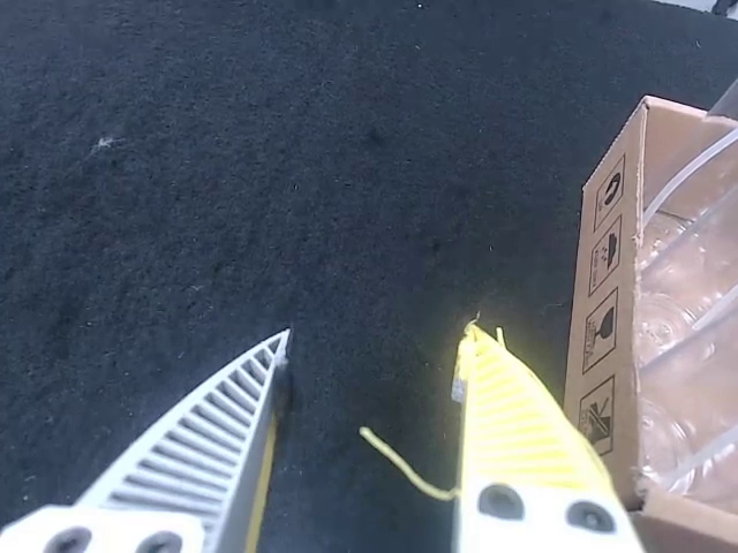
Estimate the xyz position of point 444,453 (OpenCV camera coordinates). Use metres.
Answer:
(0.030, 0.061, 0.175)

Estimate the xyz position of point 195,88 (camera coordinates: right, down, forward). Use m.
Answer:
(-0.077, -0.087, 0.252)

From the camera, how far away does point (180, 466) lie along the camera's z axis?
79 millimetres

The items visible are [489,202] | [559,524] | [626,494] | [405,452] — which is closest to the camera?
[559,524]

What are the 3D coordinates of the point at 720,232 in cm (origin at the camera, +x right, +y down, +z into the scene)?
(13.9, -1.4, 20.0)

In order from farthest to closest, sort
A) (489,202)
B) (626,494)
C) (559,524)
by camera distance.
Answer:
(489,202) > (626,494) > (559,524)

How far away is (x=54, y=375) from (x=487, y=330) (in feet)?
0.50

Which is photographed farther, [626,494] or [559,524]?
[626,494]

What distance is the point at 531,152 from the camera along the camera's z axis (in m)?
0.26

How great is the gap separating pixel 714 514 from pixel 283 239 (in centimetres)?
16.1

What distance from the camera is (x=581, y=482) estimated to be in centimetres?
8.5

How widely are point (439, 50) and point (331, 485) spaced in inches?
9.21

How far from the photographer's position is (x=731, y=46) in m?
0.32

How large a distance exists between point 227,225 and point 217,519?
0.15m

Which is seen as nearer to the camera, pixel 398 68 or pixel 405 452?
pixel 405 452

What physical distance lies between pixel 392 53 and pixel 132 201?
15.9cm

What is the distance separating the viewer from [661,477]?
165mm

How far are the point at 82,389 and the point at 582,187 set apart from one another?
0.730 ft

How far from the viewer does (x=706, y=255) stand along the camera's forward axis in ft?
0.66

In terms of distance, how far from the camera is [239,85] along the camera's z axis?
0.26m

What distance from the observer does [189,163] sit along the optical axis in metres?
0.23

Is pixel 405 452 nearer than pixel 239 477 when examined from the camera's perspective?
No

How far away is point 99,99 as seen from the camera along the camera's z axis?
0.788 ft
